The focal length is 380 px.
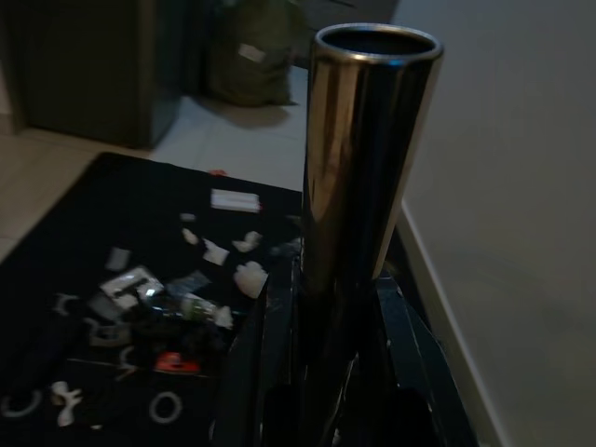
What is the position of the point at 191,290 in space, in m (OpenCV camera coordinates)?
(-0.306, 0.191, 1.057)

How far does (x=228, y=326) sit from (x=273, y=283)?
912mm

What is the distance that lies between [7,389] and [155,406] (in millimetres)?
285

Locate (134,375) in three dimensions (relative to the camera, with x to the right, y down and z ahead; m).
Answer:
(-0.371, 0.344, 0.838)

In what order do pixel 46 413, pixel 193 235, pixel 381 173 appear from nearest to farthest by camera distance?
pixel 381 173, pixel 46 413, pixel 193 235

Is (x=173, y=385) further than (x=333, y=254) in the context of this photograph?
Yes

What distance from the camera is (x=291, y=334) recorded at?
72 millimetres

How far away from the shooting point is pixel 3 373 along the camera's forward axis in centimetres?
77.3

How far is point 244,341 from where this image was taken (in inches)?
2.90

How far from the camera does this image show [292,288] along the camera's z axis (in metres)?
0.08

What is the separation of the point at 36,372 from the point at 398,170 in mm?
971

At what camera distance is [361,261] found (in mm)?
70

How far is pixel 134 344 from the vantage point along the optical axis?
34.84 inches

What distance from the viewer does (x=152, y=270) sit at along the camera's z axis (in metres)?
1.08

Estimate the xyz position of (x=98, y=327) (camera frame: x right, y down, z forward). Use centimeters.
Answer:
(-48.2, 25.1, 89.4)

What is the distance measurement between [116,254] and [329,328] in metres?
1.15

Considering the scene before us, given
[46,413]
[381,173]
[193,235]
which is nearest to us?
[381,173]

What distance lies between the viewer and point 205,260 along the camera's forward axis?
1.16 m

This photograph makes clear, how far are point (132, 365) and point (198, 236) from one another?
1.580 ft

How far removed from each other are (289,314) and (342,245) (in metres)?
0.02

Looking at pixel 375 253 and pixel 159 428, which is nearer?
pixel 375 253

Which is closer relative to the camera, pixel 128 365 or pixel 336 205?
pixel 336 205

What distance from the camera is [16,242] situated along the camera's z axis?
1.05 metres
